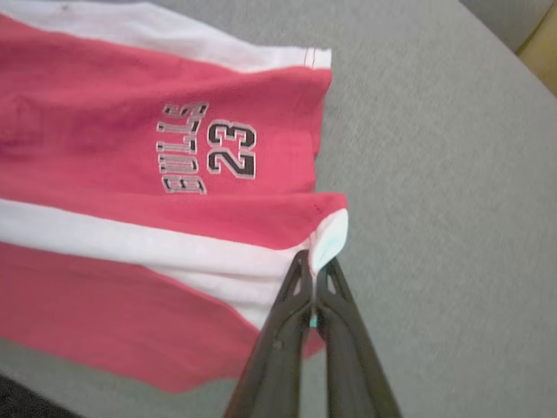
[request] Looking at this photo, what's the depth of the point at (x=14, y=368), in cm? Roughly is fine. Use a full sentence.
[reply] In this image, the depth of the point at (x=14, y=368) is roughly 20 centimeters.
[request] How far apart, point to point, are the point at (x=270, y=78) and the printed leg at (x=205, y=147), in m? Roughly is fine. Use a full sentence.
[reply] In the real scene, the point at (x=270, y=78) and the printed leg at (x=205, y=147) are separated by 0.06 meters, point to point.
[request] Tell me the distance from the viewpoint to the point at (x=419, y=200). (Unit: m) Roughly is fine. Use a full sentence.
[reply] The depth of the point at (x=419, y=200) is 0.24 meters.
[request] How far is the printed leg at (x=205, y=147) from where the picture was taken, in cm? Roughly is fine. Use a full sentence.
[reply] Relative to the camera, the printed leg at (x=205, y=147) sits at a depth of 19 centimeters.
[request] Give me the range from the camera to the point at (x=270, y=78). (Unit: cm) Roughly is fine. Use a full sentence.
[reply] The estimated depth of the point at (x=270, y=78) from the camera is 18 centimeters.
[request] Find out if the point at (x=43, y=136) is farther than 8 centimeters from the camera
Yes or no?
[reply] Yes.
